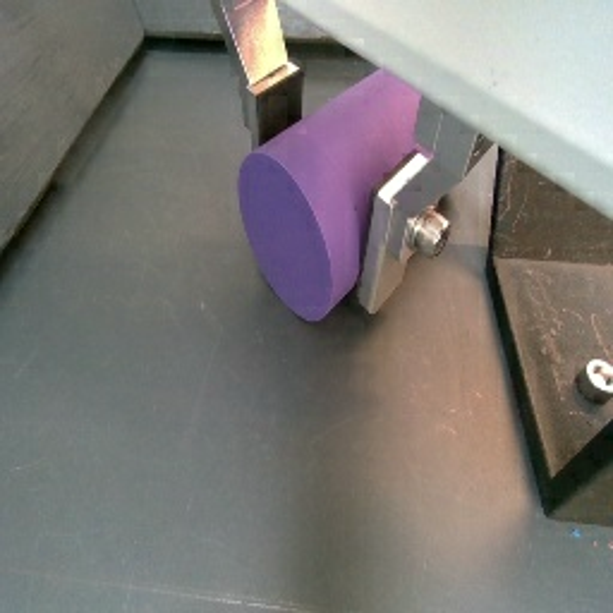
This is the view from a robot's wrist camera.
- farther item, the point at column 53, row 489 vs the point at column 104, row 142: the point at column 104, row 142
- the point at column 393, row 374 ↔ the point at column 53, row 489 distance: 114 mm
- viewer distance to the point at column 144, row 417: 126 mm
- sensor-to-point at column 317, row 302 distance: 137 mm
